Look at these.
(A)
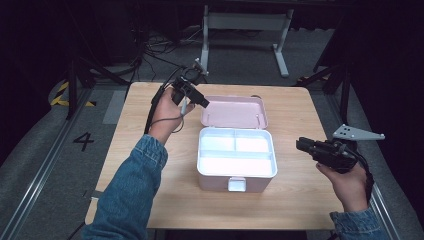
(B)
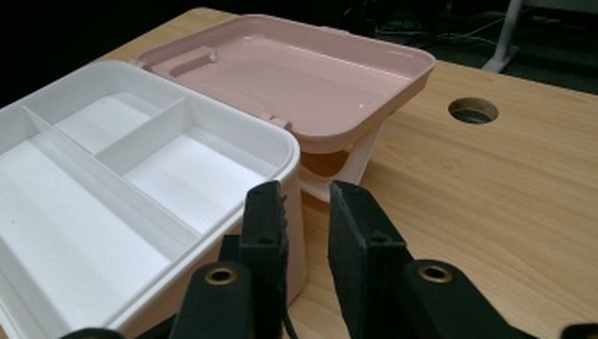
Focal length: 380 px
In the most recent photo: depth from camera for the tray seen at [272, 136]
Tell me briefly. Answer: I'd say 0.22 m.
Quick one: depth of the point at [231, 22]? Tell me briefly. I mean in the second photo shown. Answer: Depth: 0.40 m.
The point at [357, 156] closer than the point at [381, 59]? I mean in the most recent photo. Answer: Yep
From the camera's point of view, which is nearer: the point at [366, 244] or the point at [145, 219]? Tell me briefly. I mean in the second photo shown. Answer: The nearer one is the point at [366, 244].
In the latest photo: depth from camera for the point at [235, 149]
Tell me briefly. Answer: Maybe 0.25 m.
